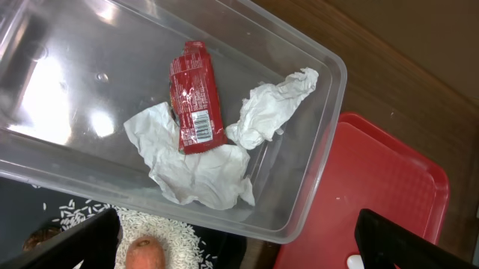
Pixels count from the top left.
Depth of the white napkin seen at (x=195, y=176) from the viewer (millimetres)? Its depth is about 258 mm.
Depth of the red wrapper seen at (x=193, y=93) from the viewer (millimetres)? Its depth is about 249 mm.
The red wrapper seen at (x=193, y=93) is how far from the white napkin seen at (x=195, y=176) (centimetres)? Around 8.8 cm.
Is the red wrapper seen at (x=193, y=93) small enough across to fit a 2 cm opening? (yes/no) no
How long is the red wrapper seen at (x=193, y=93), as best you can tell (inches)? Roughly 4.8 in.
